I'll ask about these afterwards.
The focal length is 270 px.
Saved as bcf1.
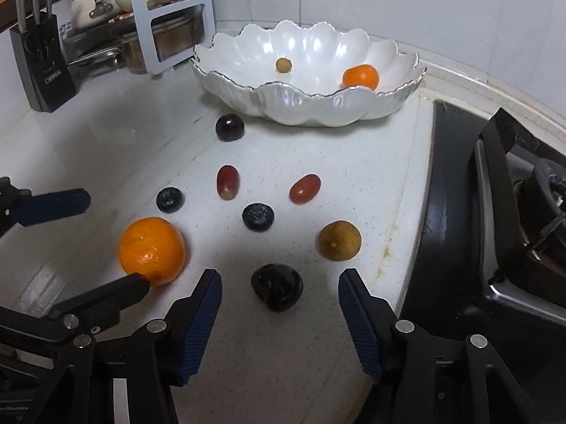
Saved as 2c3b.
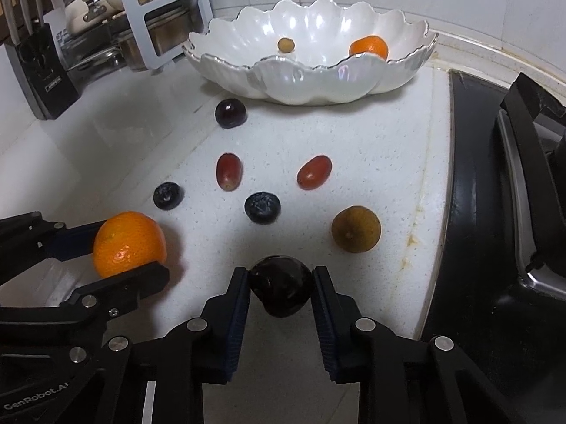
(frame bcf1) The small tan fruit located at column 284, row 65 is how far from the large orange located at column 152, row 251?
Approximately 0.32 m
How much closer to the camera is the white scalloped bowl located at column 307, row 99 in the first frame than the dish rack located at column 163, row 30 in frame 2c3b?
0.17 m
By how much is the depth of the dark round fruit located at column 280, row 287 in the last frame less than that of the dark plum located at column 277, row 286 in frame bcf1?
0.03 m
